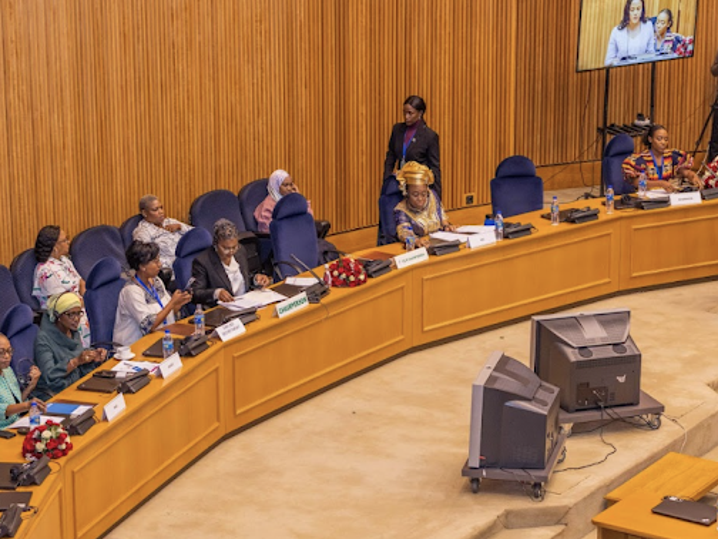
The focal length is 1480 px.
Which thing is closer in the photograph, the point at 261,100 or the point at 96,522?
the point at 96,522

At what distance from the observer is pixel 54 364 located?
8.36m

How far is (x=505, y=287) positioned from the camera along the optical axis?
10.8m

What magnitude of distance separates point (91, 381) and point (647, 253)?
5.35 metres

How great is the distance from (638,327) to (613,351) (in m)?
2.30

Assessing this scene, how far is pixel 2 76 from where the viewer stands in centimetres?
953

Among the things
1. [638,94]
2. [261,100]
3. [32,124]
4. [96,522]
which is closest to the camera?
[96,522]

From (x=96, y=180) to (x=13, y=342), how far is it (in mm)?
2283

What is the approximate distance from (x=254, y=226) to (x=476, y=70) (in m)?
2.85

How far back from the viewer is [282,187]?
11.1m

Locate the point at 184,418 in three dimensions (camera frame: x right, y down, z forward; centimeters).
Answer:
(-97, 83, 826)

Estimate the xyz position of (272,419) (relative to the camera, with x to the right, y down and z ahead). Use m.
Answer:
(-0.53, 0.93, 9.17)

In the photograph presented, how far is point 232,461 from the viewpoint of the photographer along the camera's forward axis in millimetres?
8544

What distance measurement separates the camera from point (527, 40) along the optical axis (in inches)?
564

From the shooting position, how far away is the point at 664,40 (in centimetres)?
1413

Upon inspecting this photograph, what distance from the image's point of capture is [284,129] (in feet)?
39.6

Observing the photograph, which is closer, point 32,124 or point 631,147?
point 32,124

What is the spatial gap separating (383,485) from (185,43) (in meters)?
4.35

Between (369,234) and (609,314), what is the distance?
451cm

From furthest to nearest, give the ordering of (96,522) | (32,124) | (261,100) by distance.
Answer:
(261,100) > (32,124) > (96,522)

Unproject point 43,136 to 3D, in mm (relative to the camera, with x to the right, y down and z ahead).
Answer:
(-2103, -888, 9968)

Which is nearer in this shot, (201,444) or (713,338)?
(201,444)

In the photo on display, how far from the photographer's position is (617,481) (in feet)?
27.1
